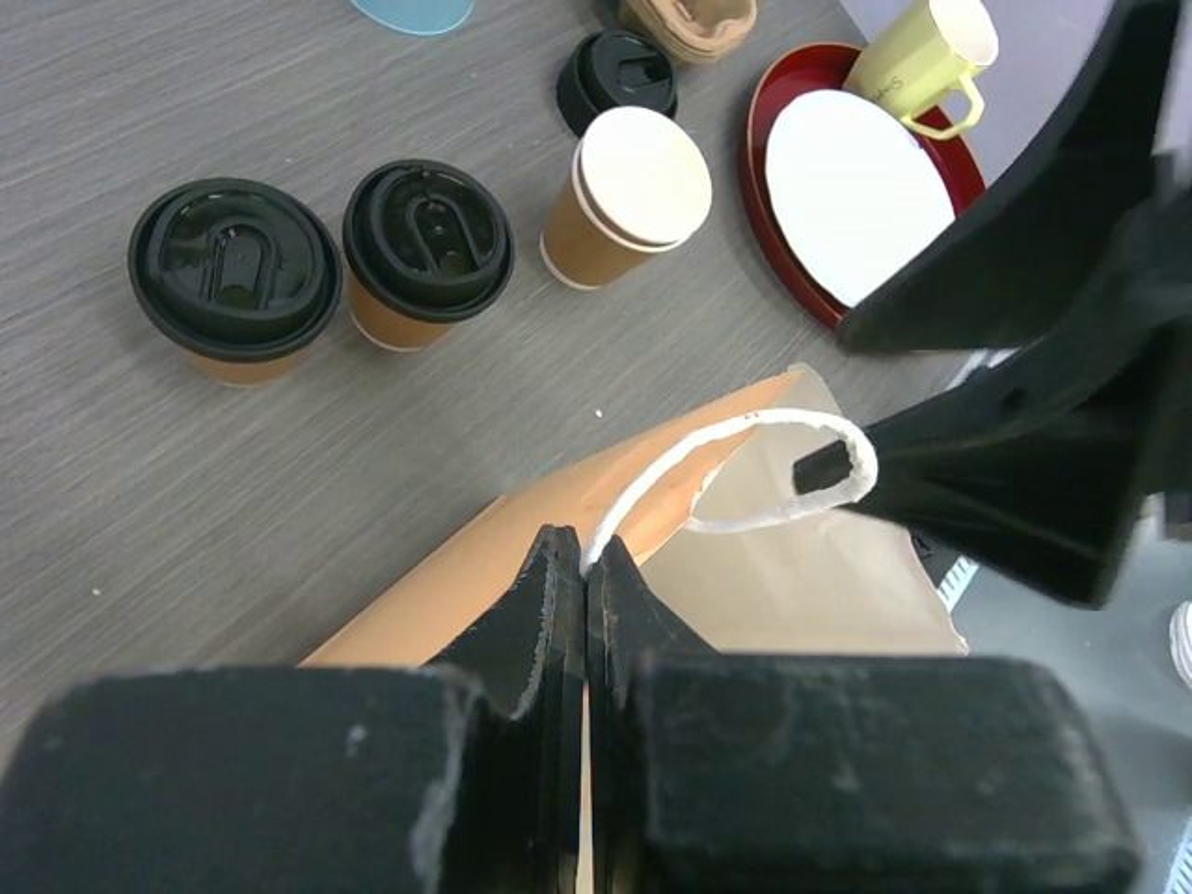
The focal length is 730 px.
How far should the jaws open to grab the round black plastic lid seen at (429, 243)? Reply in plain English.
The width across the round black plastic lid seen at (429, 243) works out to 9 cm.
